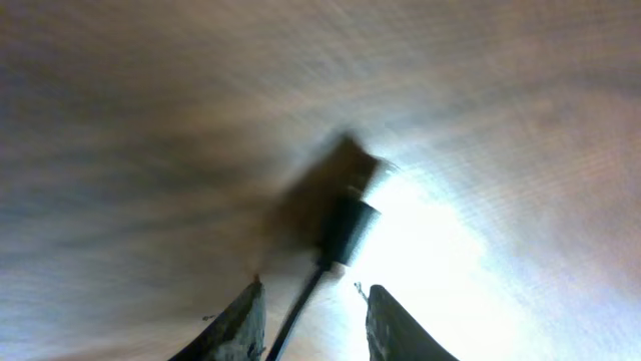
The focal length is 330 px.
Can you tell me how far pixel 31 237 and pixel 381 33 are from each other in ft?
0.319

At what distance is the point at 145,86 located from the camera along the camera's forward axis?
0.071 meters

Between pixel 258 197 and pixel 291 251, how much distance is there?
2.0cm

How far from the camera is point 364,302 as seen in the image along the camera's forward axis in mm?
112

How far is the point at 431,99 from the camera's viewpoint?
0.094 m

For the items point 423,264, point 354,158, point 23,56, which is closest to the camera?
point 23,56

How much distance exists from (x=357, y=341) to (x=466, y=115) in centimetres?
8.6

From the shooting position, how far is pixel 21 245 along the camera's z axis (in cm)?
7.4

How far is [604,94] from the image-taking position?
0.378ft

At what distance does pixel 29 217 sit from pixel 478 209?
0.128m

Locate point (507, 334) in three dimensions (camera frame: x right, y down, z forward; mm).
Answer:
(85, 70, 145)

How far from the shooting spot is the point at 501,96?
10.2 centimetres

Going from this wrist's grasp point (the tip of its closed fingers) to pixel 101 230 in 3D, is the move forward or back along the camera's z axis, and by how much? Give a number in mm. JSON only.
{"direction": "back", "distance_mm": 17}

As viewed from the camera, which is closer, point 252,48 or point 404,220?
point 252,48

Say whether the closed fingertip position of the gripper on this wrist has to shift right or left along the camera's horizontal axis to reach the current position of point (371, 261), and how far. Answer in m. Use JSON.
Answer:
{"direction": "right", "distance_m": 0.018}

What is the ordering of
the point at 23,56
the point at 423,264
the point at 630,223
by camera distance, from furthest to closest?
1. the point at 630,223
2. the point at 423,264
3. the point at 23,56

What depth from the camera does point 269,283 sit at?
98 mm

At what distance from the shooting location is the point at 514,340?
0.485 feet

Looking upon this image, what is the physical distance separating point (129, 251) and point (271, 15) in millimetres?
67

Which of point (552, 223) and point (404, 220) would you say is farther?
point (552, 223)

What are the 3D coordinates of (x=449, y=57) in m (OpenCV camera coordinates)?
(0.037, -0.034, 0.092)

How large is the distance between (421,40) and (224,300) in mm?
92

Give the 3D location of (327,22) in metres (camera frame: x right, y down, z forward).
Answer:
(0.002, -0.038, 0.079)

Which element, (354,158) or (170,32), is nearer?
(170,32)

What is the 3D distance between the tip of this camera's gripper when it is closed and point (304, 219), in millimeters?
24

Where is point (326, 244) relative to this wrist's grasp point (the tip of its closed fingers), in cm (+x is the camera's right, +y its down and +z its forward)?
(0.3, -1.5, 0.4)

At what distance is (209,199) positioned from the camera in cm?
8.4
